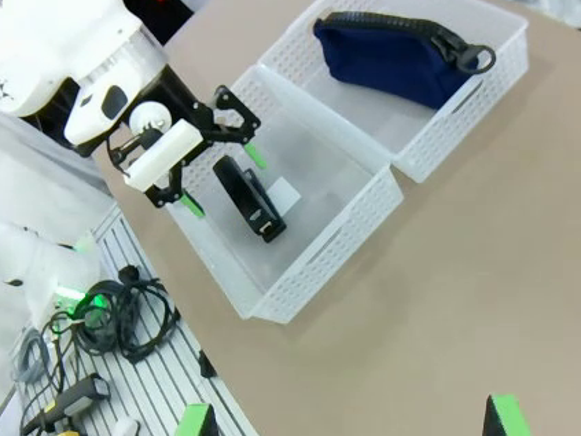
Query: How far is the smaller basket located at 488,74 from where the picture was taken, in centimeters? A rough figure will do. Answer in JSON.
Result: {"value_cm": 47}
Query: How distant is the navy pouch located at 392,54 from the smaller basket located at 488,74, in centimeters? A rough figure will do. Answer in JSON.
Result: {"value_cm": 12}
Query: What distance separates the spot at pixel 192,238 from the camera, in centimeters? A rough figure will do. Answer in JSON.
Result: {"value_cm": 58}
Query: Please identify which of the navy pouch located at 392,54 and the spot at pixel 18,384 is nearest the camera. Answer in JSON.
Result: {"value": "navy pouch located at 392,54"}
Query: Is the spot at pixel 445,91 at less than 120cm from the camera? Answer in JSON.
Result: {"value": true}
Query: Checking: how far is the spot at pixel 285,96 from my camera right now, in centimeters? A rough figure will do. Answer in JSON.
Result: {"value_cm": 66}
